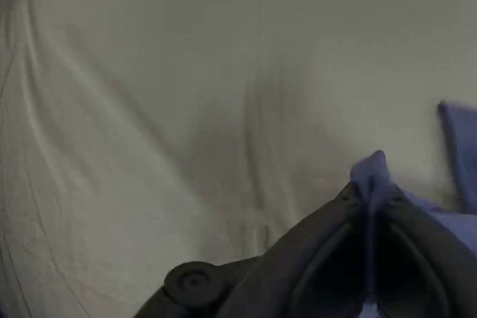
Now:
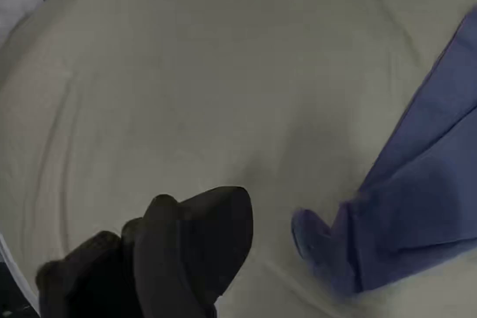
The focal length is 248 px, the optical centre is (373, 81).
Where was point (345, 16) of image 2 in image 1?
[203, 139]
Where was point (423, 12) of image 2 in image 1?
[324, 105]
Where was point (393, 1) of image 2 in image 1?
[281, 86]
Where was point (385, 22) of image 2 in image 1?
[258, 143]
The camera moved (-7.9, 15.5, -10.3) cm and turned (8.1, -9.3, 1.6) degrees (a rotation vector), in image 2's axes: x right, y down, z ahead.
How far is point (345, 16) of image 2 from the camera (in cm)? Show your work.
Same point in image 1: (203, 139)
Lens distortion: too large to triangulate
Depth by eye: about 28.8 cm
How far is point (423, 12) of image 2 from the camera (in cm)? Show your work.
Same point in image 1: (324, 105)
Lens distortion: small
With the camera's turn undone = (324, 105) rotated by (-8.1, 9.3, -1.6) degrees = (365, 141)
Shift in y = 141 - 12 = 129 px
Pixels from centre = 141 - 81 = 60 px
Depth = (focal length * move down - pixels from centre * move ahead) / shift = (248 * 15.5 - 60 * (-10.3)) / 129 = (3844 - (-618)) / 129 = 4462 / 129 = 34.6 cm
